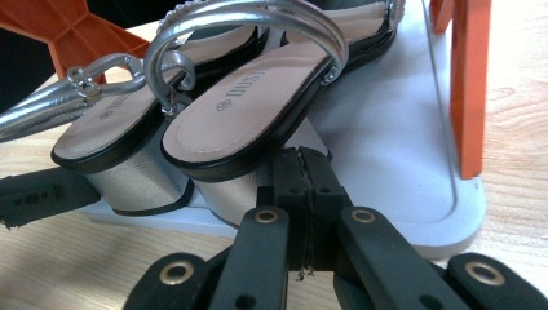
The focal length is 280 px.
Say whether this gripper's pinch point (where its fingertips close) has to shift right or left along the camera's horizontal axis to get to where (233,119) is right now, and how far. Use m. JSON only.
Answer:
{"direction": "left", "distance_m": 0.022}

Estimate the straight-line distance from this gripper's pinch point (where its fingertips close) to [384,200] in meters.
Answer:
0.043

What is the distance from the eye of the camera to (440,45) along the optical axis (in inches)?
6.60

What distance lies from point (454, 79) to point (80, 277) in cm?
22.4

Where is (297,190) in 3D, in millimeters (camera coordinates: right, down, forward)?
(7, 10, 75)

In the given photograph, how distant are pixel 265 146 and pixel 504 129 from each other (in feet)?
0.406

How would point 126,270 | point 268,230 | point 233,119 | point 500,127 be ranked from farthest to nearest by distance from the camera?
1. point 126,270
2. point 500,127
3. point 233,119
4. point 268,230

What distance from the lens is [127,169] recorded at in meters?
0.132

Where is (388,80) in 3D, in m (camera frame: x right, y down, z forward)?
(0.069, -0.044, 0.167)

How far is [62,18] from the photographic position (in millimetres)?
190

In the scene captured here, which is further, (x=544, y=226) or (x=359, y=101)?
(x=359, y=101)

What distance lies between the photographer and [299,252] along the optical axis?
7.7 centimetres

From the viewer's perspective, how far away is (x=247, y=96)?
97 mm

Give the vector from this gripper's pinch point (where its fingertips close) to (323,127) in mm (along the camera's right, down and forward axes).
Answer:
(20, -22, 49)

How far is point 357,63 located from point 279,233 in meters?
0.156

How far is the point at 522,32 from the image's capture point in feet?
0.549

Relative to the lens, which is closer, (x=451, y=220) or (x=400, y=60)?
(x=451, y=220)

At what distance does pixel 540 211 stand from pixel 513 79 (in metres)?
0.078

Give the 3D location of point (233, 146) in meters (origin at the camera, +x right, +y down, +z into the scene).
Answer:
(-0.011, -0.002, 0.080)

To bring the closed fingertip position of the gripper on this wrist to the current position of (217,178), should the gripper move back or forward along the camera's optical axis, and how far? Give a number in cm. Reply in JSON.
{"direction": "back", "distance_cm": 2.7}

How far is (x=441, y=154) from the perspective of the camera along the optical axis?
0.415ft

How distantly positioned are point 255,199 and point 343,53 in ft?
0.187

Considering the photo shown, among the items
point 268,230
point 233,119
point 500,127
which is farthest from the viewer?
point 500,127

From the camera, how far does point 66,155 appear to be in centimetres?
12.7

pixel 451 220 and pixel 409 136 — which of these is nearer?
pixel 451 220

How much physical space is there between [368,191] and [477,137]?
0.047 meters

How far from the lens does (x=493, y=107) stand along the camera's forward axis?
142mm
